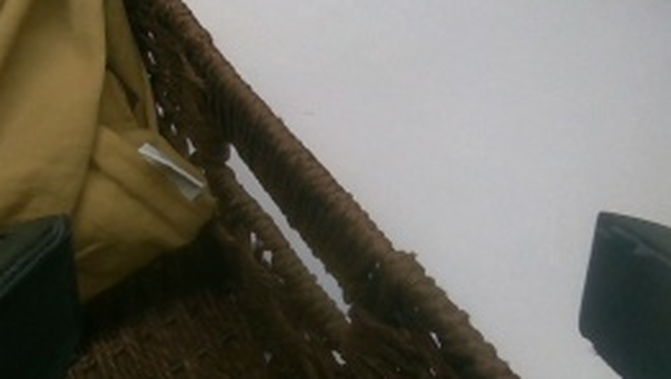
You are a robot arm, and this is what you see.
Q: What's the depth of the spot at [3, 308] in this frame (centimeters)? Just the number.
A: 6.5
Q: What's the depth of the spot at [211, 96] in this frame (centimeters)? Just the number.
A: 17.3
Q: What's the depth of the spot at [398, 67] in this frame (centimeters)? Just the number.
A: 34.8
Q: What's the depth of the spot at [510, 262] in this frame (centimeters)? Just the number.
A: 27.4
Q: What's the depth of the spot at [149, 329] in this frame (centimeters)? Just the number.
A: 22.4
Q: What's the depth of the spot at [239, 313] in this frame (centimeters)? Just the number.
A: 23.4
